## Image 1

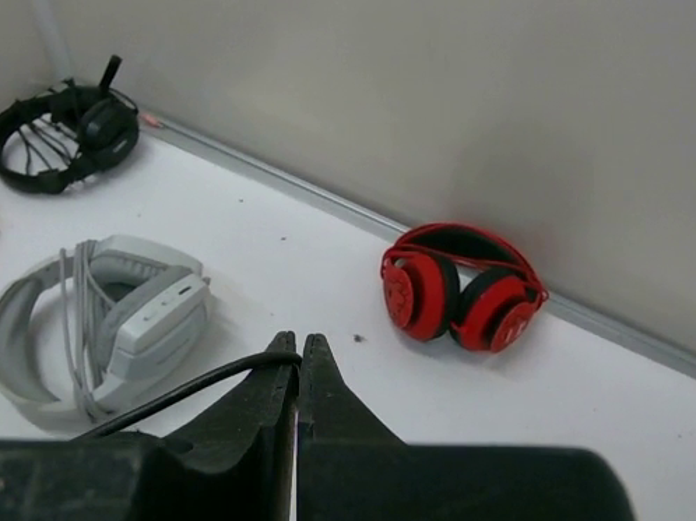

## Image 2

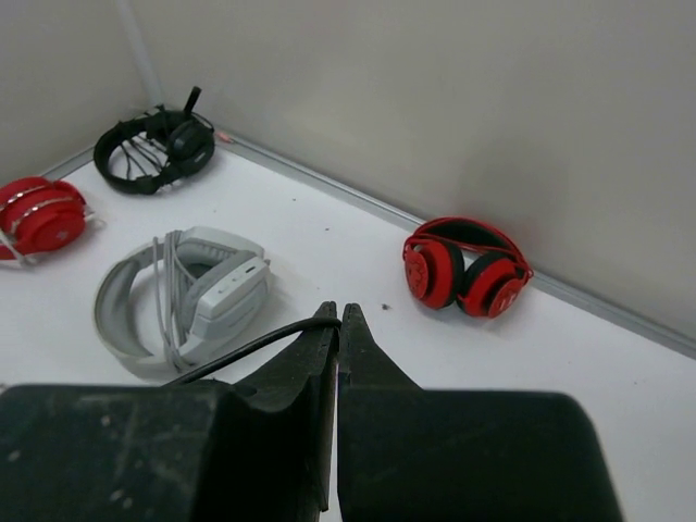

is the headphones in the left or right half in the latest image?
right
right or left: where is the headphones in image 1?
right
